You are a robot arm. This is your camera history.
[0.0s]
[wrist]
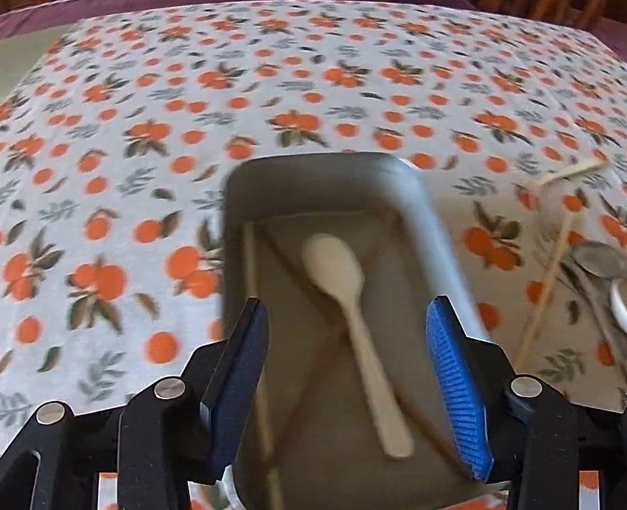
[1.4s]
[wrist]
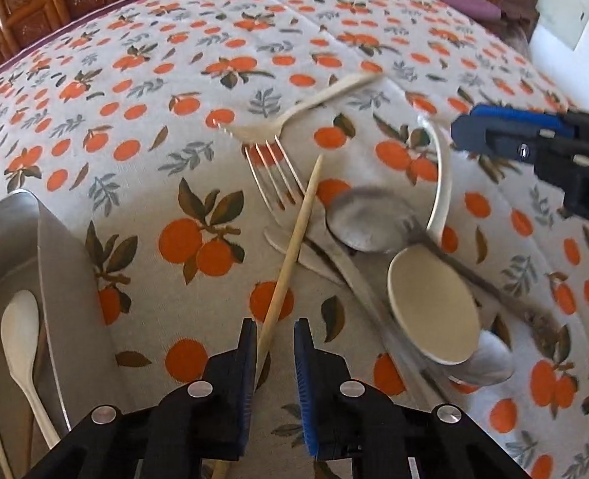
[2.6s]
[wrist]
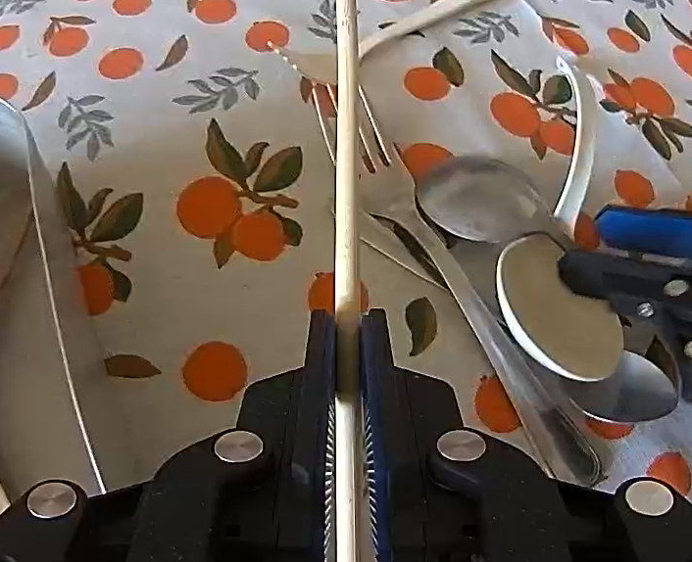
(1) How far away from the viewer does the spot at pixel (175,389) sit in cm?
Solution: Close to 19.0 centimeters.
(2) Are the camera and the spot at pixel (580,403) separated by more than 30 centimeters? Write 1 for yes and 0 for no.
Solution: 0
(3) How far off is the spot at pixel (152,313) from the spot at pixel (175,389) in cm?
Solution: Approximately 2.8 centimeters.
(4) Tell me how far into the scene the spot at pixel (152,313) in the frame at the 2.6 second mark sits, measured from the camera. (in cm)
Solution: Around 20.1 centimeters.
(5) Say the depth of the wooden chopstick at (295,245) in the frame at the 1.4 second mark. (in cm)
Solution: Around 16.0 centimeters.
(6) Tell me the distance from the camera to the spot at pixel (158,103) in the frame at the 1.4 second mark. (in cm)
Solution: Approximately 22.0 centimeters.
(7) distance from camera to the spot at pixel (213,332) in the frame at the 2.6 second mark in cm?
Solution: The depth is 20.0 centimeters.
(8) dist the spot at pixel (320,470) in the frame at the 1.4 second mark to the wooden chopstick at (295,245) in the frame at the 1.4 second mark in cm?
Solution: The distance is about 10.9 centimeters.
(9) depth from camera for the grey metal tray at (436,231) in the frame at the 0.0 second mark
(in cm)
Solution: About 23.0 centimeters from the camera.
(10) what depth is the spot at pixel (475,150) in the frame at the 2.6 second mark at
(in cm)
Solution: The camera is 24.6 centimeters from the spot at pixel (475,150) in the frame at the 2.6 second mark.
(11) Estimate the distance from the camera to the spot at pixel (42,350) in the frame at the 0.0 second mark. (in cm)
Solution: Around 22.4 centimeters.
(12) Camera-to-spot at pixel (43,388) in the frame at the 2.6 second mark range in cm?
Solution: I'd estimate 18.2 centimeters.
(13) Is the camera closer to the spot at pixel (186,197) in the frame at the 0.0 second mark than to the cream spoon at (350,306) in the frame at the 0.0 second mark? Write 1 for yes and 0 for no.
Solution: 0
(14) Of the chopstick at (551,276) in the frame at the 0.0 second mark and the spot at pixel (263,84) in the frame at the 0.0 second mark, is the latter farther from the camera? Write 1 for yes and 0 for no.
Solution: 1
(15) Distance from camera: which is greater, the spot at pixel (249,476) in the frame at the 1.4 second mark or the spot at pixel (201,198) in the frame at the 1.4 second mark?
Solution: Looks like the spot at pixel (201,198) in the frame at the 1.4 second mark.
